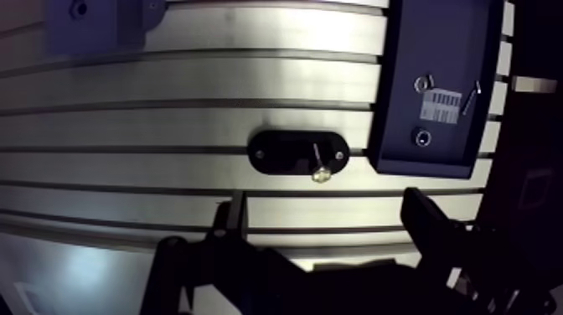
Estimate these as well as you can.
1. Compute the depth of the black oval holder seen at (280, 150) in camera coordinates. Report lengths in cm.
31.9 centimeters
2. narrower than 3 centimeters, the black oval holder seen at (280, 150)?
no
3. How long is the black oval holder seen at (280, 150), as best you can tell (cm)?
10.5 centimeters
